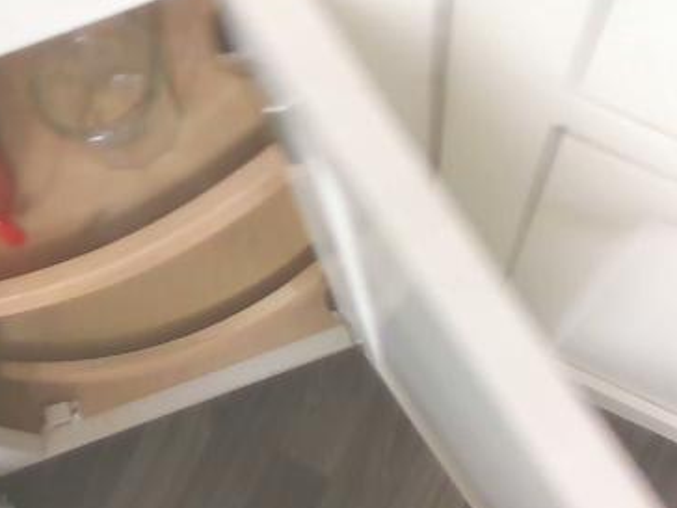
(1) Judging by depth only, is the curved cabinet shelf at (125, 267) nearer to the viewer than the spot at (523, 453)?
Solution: No
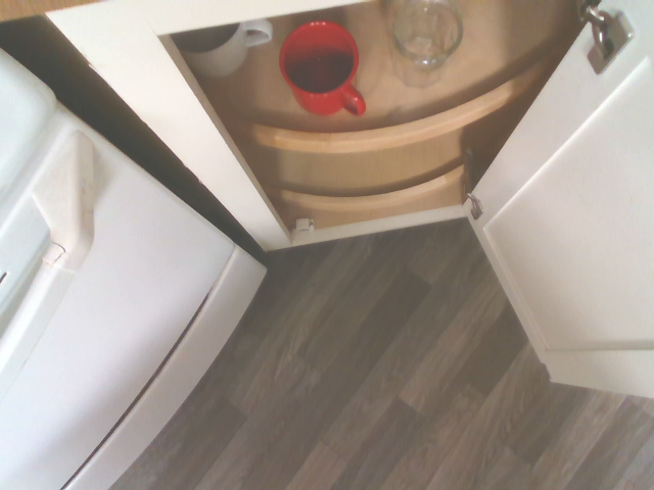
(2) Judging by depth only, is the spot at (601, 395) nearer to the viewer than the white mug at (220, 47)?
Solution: No
